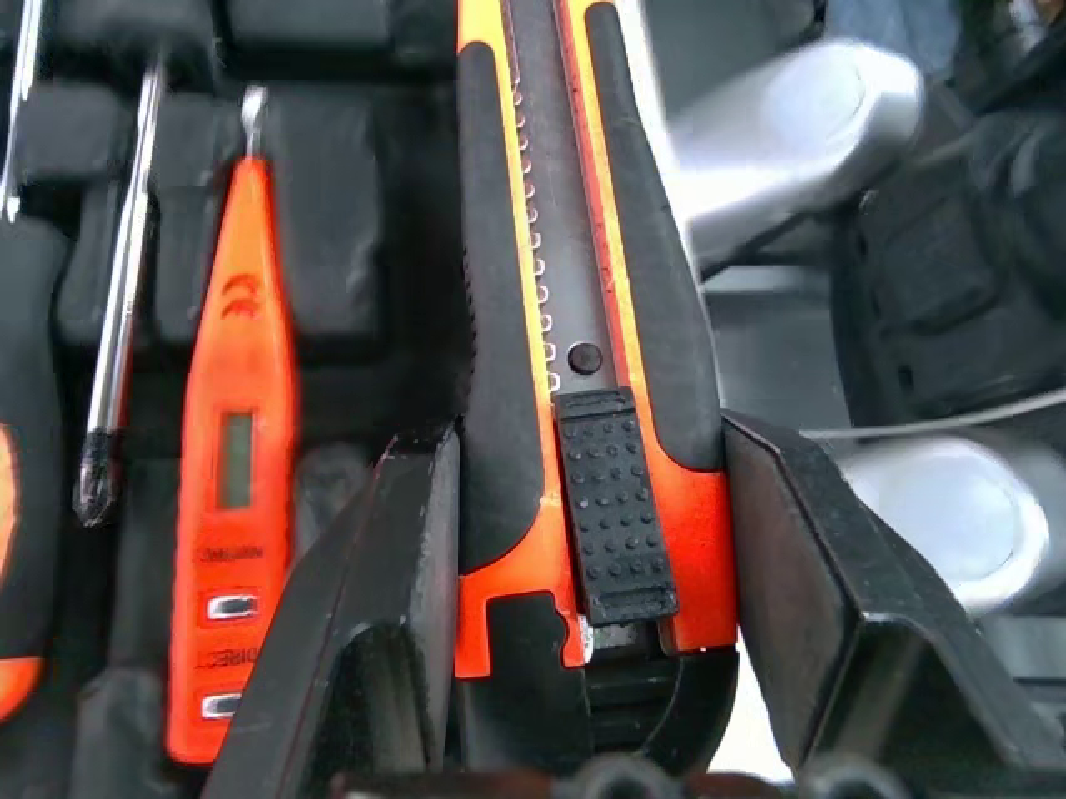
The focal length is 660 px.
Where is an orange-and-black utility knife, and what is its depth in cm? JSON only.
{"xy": [597, 603], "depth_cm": 8.4}
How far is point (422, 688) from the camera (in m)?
0.065
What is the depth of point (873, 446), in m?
0.333
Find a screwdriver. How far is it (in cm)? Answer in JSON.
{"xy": [239, 433], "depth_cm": 10.7}
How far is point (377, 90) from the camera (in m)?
0.146
